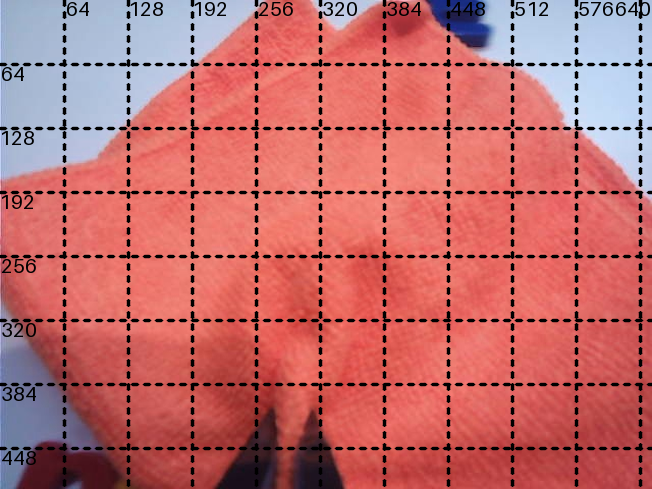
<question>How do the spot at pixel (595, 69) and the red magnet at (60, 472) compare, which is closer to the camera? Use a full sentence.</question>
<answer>Of the spot at pixel (595, 69) and the red magnet at (60, 472), the camera is closer to the red magnet at (60, 472).</answer>
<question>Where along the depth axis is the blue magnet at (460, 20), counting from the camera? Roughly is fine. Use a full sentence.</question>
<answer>The scene depth at the blue magnet at (460, 20) is 18 centimetres.</answer>
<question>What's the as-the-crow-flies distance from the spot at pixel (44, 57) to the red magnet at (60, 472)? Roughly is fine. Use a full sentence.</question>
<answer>Going straight from the spot at pixel (44, 57) to the red magnet at (60, 472) covers 14 centimetres.</answer>
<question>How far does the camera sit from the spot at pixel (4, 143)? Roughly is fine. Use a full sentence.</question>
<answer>Seen from the camera, the spot at pixel (4, 143) lies at a depth of 15 centimetres.</answer>
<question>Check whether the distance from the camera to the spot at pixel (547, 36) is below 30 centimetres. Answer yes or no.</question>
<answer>Yes.</answer>
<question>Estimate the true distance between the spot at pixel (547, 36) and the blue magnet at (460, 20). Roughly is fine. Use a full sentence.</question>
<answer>Taking depth into account, the spot at pixel (547, 36) and the blue magnet at (460, 20) are 3 centimetres apart.</answer>
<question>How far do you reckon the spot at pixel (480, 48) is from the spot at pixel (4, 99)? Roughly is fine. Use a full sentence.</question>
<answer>The spot at pixel (4, 99) lies at a distance from the spot at pixel (480, 48) of about 17 centimetres.</answer>
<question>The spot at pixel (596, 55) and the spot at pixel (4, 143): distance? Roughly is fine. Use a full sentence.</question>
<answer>The direct distance between the spot at pixel (596, 55) and the spot at pixel (4, 143) works out to 21 centimetres.</answer>
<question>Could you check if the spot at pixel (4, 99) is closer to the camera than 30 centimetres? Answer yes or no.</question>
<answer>Yes.</answer>
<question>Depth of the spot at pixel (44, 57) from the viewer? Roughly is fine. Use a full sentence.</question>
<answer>The spot at pixel (44, 57) lies at roughly 16 centimetres from the camera.</answer>
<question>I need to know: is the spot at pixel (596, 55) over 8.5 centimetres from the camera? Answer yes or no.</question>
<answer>Yes.</answer>
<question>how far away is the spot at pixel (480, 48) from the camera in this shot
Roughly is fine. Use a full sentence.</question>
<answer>Relative to the camera, the spot at pixel (480, 48) sits at a depth of 18 centimetres.</answer>
